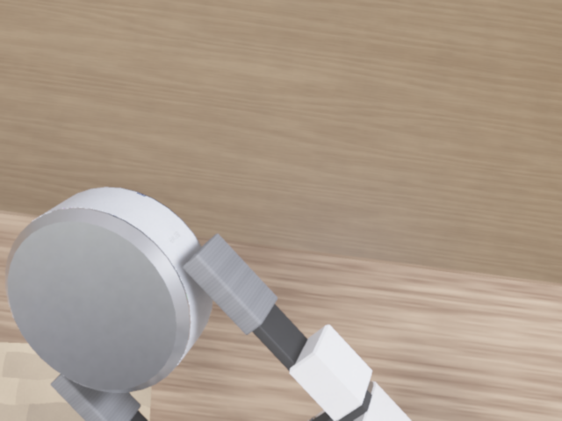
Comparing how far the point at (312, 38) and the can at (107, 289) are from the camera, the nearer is the can at (107, 289).
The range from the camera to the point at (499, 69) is 143 centimeters.
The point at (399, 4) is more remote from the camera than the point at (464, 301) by 101 centimeters.
